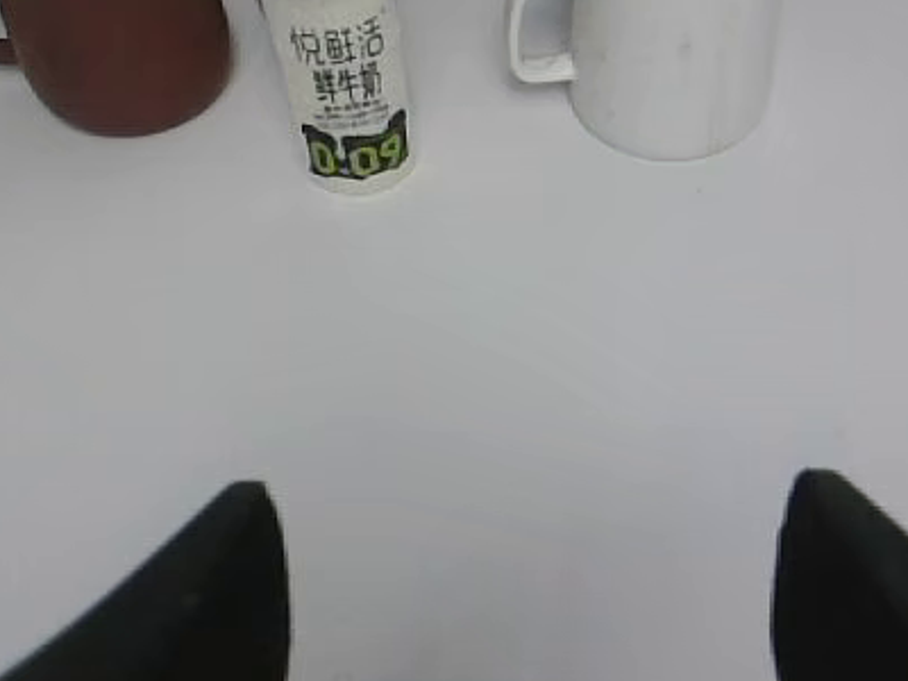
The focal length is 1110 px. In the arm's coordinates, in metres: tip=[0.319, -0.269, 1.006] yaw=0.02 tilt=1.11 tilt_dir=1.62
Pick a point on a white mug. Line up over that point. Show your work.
White mug: pixel (682, 78)
Going straight down, the gripper lands: below the picture
Gap right in the picture ~ 0.056 m
Gap up in the picture ~ 0.303 m
Picture right, in the arm's axes = (cos(yaw), sin(yaw)) = (cos(0.02), sin(0.02)) = (1.000, 0.020)
Picture up, in the arm's axes = (-sin(yaw), cos(yaw)) = (-0.020, 1.000)
Move = gap right * picture right + gap up * picture up = 0.056 * (1.000, 0.020) + 0.303 * (-0.020, 1.000) = (0.050, 0.304) m
New position = tip + move = (0.319, -0.269) + (0.050, 0.304) = (0.369, 0.035) m
Length of the move = sqrt(0.050**2 + 0.304**2) = 0.308 m
Already lined up (within 0.02 m)? 0.308 >= 0.02, so no
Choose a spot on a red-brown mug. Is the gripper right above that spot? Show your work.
Red-brown mug: pixel (112, 10)
Going straight down, the gripper lands: below the picture
Gap right in the picture ~ -0.167 m
Gap up in the picture ~ 0.321 m
Picture right, in the arm's axes = (cos(yaw), sin(yaw)) = (cos(0.02), sin(0.02)) = (1.000, 0.020)
Picture up, in the arm's axes = (-sin(yaw), cos(yaw)) = (-0.020, 1.000)
Move = gap right * picture right + gap up * picture up = -0.167 * (1.000, 0.020) + 0.321 * (-0.020, 1.000) = (-0.173, 0.318) m
New position = tip + move = (0.319, -0.269) + (-0.173, 0.318) = (0.146, 0.049) m
Length of the move = sqrt((-0.173)**2 + 0.318**2) = 0.362 m
Lined up (within 0.02 m)? 0.362 >= 0.02, so no
